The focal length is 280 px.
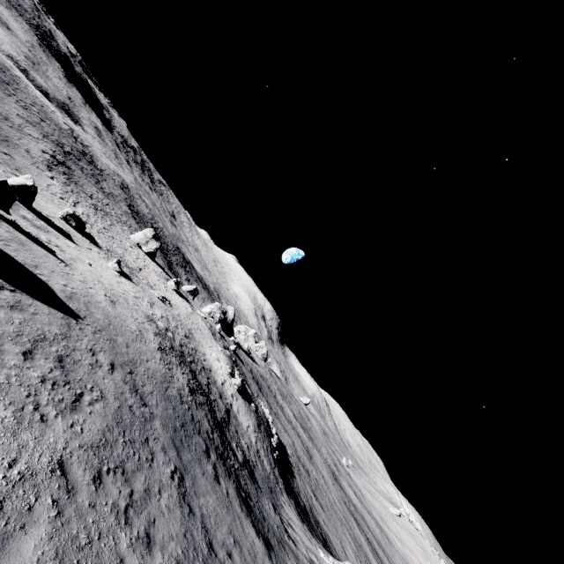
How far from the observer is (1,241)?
40.2 ft

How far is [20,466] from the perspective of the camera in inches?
223

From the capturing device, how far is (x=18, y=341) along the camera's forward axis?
328 inches

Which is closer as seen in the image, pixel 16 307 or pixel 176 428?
pixel 16 307

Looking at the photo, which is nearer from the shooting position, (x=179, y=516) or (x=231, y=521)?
(x=179, y=516)

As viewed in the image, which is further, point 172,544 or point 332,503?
point 332,503

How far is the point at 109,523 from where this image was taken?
21.3 ft

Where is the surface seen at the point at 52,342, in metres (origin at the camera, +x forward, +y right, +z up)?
(9.70, -7.90, -2.08)

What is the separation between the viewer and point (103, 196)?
62875mm

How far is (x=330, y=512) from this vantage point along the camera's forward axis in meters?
47.6

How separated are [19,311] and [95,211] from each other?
49.0m

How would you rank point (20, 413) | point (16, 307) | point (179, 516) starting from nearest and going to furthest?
point (20, 413) < point (179, 516) < point (16, 307)

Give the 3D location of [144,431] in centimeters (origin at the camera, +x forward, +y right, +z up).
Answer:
(1059, -518, -561)

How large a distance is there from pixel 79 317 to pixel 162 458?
7233 mm

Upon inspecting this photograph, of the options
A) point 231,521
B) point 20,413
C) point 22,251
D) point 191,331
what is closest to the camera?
point 20,413

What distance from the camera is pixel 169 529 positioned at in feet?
26.1

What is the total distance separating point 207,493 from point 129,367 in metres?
6.52

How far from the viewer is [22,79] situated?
59625 millimetres

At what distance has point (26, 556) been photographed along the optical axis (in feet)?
15.2

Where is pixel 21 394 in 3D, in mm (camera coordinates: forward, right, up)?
(7023, -6486, -2798)

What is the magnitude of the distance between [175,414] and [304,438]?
7376 cm

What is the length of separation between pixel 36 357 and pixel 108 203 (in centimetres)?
6628

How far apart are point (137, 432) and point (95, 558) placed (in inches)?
190
